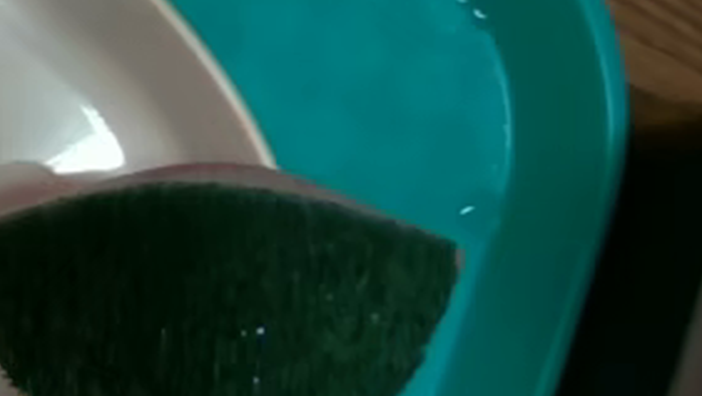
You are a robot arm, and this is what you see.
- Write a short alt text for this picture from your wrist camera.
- A dark green, rough-textured pad in front of a pale, glossy dish and a teal tray.
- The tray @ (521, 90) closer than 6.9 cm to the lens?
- no
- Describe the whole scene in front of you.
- A dark green pad with a rough, fibrous surface fills the lower left of my view, with part of a pale, shiny dish above it. Behind them is a teal tray with a raised, rounded rim. Past the tray, there is a brown wood-grain surface at the top right and a very dark area below it.
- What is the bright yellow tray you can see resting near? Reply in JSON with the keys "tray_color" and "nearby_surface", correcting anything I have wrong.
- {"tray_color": "teal, not bright yellow", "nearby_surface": "brown wood-grain surface"}
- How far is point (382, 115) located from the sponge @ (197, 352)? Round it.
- 9 cm
